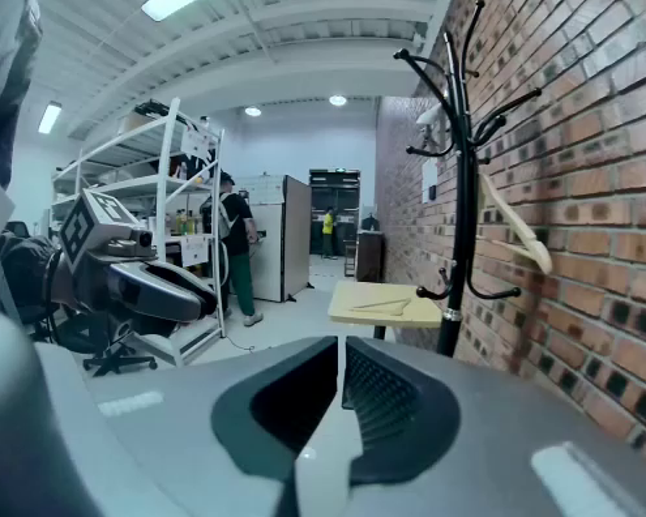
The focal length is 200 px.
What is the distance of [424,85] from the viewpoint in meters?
1.01

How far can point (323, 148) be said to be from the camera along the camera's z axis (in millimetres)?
4868

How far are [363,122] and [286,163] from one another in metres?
2.45

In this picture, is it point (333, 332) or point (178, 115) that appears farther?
point (333, 332)

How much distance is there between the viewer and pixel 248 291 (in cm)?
220.4

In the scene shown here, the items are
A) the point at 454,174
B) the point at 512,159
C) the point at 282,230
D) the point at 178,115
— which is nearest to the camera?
the point at 512,159

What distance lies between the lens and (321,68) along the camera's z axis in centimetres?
123.2

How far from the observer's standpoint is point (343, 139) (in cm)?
472.9

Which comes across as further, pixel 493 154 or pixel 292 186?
pixel 292 186

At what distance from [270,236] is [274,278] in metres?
0.59

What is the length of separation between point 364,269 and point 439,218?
2.35m

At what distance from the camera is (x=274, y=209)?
8.341 ft

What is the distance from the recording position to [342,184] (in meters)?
4.89

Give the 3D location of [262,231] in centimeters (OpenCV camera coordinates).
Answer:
(-82.8, -36.1, 263.1)

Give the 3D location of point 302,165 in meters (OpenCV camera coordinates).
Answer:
(-0.601, -2.565, 5.043)

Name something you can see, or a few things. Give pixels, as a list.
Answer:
- table hanger (383, 300)

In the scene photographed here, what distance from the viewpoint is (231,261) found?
6.942 ft

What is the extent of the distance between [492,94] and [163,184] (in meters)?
1.75
